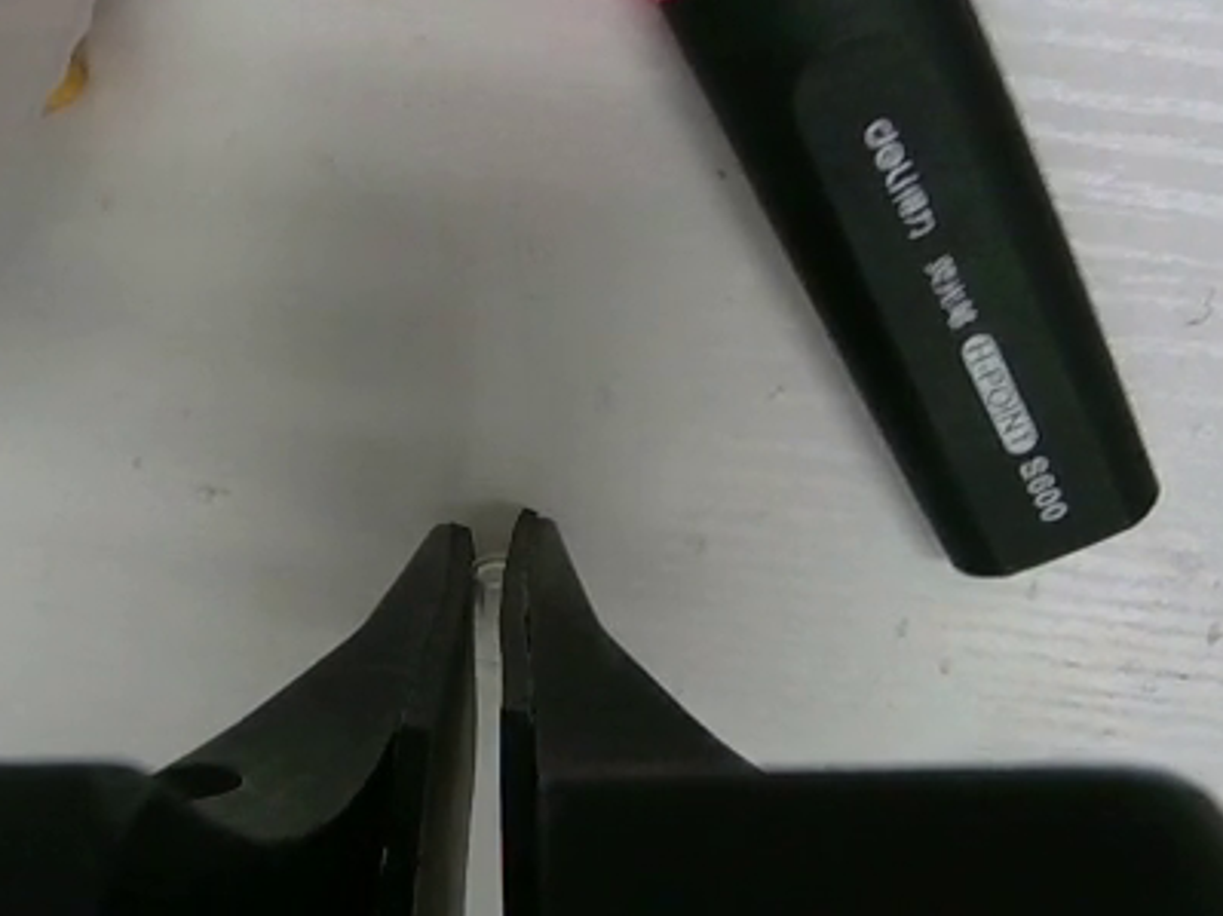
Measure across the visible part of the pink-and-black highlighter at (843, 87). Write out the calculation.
Real span ≈ 2.6 cm
Edge pixels: (733, 139), (980, 25)
Span in pixels = √((980 − 733)² + (139 − 25)²) = 272 px
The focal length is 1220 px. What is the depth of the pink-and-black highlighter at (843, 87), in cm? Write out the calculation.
Distance = focal length × real span ÷ span in pixels = 1220 × 2.6 ÷ 272 = 11.7 cm
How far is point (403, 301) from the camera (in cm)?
14.5
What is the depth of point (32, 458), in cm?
15.8
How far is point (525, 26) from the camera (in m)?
0.133
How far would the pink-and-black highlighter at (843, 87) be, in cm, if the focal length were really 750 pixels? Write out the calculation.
Distance = focal length × real span ÷ span in pixels = 750 × 2.6 ÷ 272 = 7.2 cm
